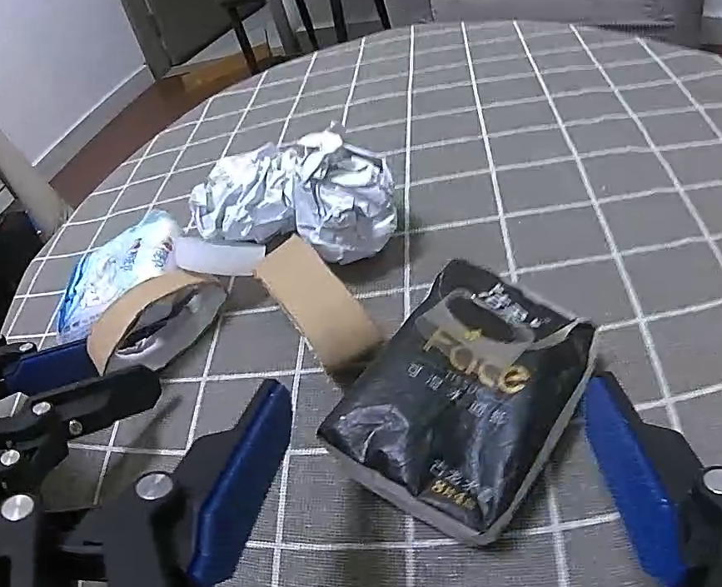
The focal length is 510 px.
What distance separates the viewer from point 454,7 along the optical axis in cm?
92.5

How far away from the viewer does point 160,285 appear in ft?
0.640

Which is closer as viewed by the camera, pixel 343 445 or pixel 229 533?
pixel 229 533

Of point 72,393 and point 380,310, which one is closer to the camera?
point 72,393

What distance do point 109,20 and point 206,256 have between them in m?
2.383

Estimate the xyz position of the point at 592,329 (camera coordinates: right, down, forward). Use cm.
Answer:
(6.7, 1.1, 13.8)

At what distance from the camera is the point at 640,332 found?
153mm

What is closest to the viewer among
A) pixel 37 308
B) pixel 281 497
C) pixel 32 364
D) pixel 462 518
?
pixel 462 518

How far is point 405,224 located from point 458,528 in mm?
136

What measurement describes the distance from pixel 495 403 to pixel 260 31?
8.360ft

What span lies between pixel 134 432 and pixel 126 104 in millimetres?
2393

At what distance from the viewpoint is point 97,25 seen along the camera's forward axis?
73.49 inches

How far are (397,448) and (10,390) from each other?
0.165 meters

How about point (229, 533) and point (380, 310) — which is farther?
point (380, 310)

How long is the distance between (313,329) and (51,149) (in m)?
2.220

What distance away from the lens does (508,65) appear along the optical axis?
0.981 ft

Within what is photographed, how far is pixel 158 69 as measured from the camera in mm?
2237

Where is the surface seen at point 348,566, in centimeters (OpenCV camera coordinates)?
(-0.6, 7.9, 13.4)

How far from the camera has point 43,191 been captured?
0.670 meters

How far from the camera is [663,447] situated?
8.2 centimetres

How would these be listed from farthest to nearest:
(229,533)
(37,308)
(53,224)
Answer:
(53,224) → (37,308) → (229,533)

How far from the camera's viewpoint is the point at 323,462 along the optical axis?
0.520 ft

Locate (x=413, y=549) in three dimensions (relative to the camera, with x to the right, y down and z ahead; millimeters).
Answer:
(13, 73, 132)
